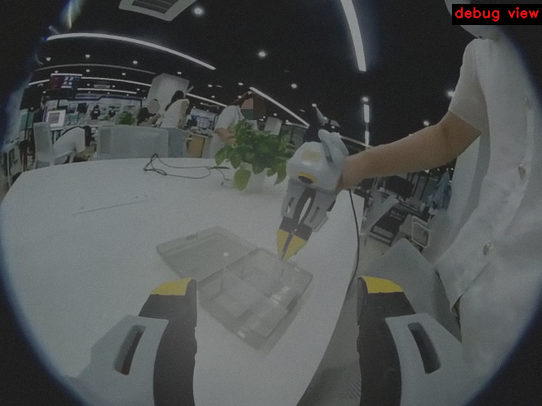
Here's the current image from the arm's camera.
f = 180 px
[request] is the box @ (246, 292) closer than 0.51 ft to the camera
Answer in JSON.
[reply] {"estimate": false}
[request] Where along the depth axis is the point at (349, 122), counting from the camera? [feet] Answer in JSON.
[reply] {"estimate_ft": 15.6}
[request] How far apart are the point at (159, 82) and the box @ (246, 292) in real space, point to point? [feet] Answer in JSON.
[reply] {"estimate_ft": 19.6}
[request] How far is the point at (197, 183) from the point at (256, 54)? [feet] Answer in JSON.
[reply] {"estimate_ft": 12.2}
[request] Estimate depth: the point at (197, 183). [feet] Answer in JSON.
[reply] {"estimate_ft": 2.3}
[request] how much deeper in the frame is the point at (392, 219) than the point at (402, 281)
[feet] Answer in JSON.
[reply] {"estimate_ft": 7.4}
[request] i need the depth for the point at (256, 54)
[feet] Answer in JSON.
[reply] {"estimate_ft": 9.3}
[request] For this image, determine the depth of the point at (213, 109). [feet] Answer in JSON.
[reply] {"estimate_ft": 16.6}
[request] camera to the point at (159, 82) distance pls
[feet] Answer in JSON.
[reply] {"estimate_ft": 11.6}
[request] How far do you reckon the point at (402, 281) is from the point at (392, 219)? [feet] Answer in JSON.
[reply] {"estimate_ft": 9.3}
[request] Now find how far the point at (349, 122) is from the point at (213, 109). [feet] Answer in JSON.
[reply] {"estimate_ft": 14.2}
